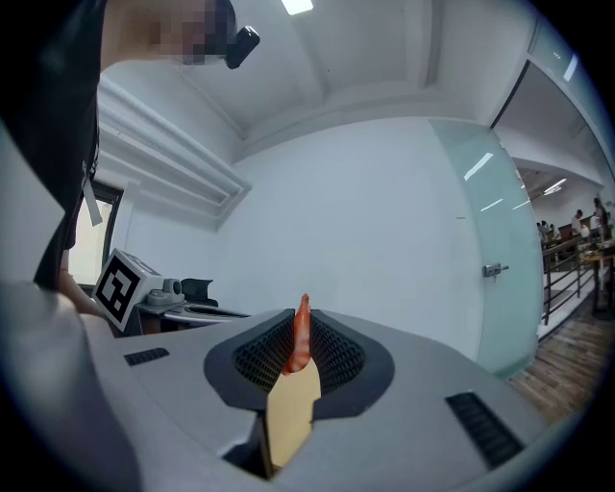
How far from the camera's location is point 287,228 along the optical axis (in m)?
1.220

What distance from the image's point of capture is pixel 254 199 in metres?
1.422

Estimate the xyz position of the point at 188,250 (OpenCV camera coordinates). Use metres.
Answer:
(-1.205, 0.078, 1.247)

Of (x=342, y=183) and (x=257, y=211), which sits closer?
(x=342, y=183)

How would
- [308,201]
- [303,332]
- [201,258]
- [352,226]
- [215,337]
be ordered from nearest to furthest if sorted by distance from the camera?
[215,337], [303,332], [352,226], [308,201], [201,258]

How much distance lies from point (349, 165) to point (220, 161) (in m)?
1.117

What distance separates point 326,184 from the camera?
3.808 feet

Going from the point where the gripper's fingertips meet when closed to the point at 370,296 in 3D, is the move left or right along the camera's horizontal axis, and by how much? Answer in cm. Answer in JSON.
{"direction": "right", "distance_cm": 44.1}

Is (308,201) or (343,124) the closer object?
(308,201)

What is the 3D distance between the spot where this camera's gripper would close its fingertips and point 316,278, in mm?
983

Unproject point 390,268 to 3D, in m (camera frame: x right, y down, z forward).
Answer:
(0.566, 0.175, 0.892)

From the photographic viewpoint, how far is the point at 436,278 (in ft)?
2.507

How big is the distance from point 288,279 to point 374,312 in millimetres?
682

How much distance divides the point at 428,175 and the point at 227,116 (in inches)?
99.89

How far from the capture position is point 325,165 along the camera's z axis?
47.10 inches

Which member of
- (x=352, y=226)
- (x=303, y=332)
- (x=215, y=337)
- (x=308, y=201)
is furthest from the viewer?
(x=308, y=201)

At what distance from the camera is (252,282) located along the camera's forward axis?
1.260 meters

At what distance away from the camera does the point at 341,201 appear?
109.3cm

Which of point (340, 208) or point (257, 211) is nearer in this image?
point (340, 208)

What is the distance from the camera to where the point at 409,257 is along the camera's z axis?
85.8cm

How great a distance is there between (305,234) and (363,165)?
2.476 feet

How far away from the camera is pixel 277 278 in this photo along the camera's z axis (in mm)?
1177

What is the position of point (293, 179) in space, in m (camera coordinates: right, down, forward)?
(-0.122, -0.594, 1.290)

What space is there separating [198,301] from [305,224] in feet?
3.298

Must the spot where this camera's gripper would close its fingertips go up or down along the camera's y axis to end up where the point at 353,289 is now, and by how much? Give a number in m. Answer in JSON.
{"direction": "down", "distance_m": 0.275}

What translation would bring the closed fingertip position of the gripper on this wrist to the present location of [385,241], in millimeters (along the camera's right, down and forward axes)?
(555, -60, 826)

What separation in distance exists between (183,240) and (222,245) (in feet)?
1.370
